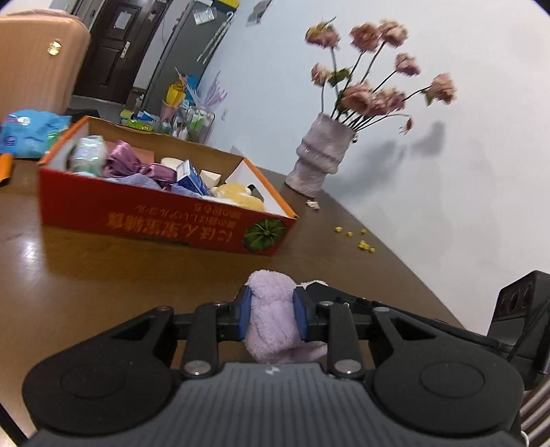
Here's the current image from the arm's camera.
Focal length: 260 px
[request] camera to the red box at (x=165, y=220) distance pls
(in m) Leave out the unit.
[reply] 0.266
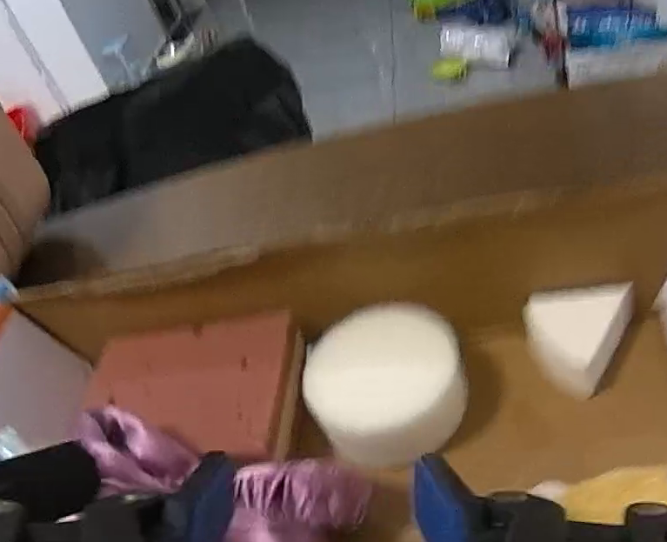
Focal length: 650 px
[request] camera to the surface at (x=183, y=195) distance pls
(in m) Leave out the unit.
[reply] 0.455
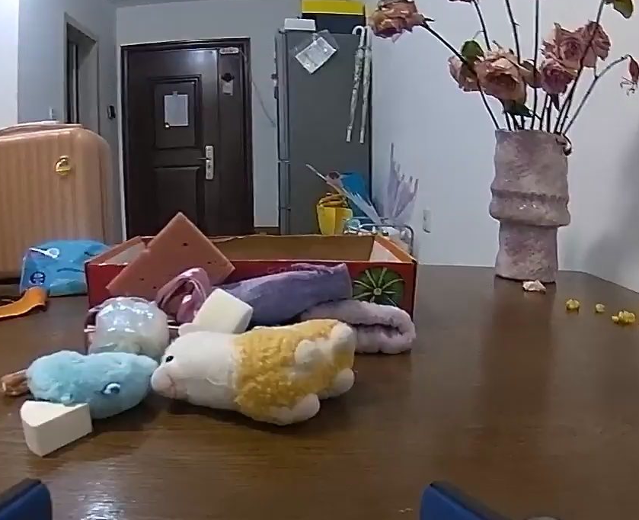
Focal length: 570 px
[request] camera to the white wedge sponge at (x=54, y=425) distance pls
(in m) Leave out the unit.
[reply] 0.293
